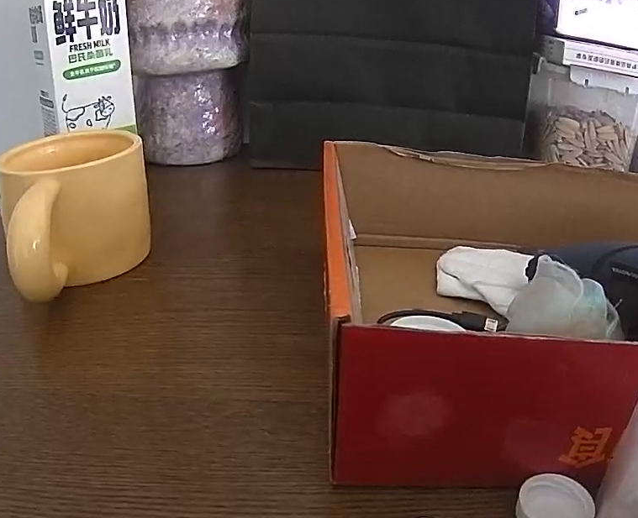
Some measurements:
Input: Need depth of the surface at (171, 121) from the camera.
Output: 57.3 cm
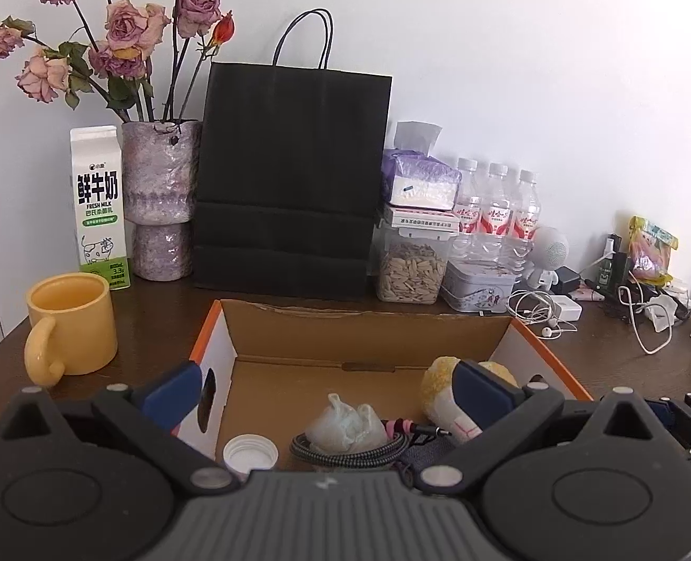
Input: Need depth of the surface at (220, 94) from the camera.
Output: 46.8 cm
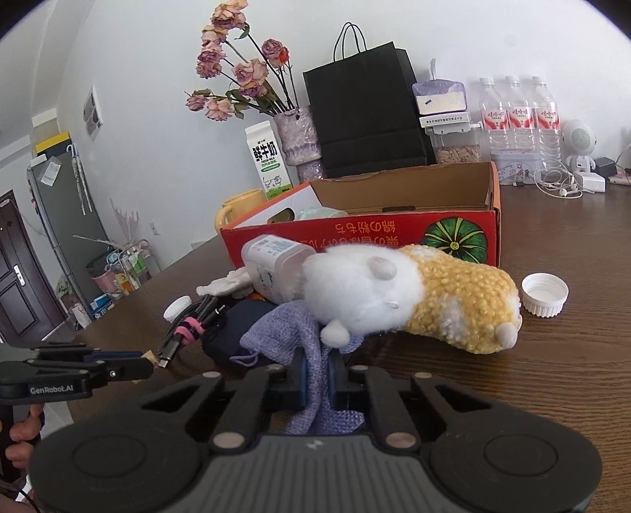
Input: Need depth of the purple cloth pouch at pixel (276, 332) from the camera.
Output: 16.7 cm
